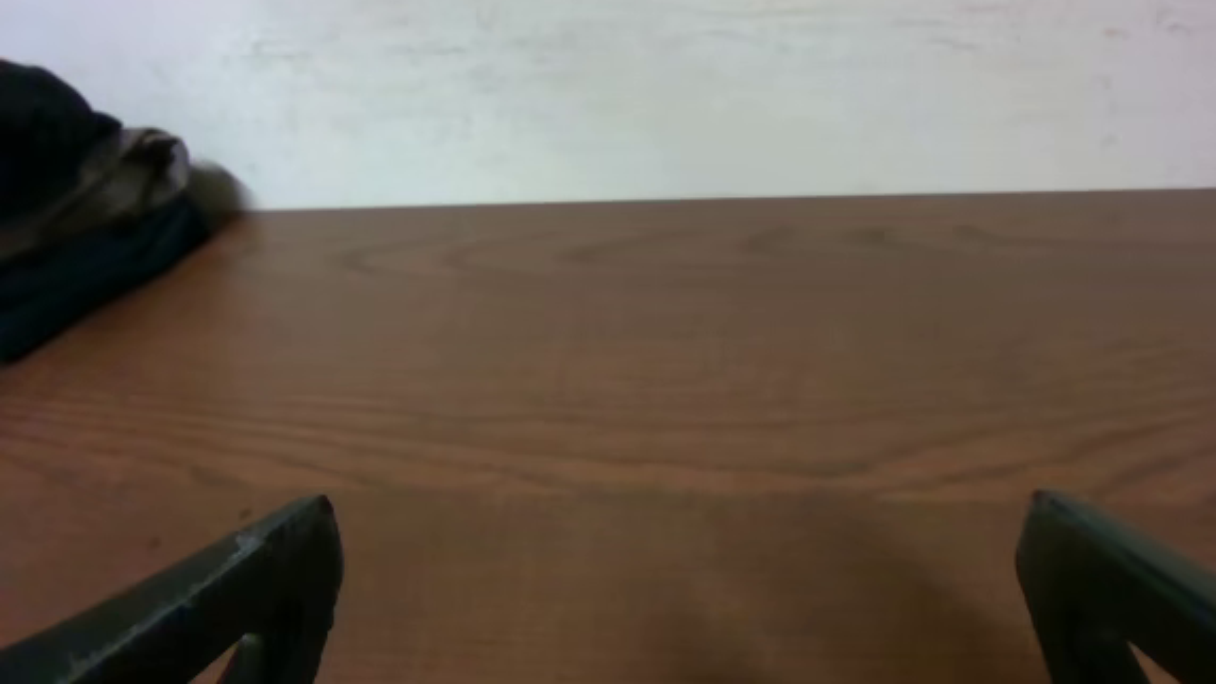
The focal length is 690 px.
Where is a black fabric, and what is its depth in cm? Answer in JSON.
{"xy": [73, 277], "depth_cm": 49.7}
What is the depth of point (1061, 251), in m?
0.50
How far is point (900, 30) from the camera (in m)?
0.53
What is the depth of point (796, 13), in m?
0.53
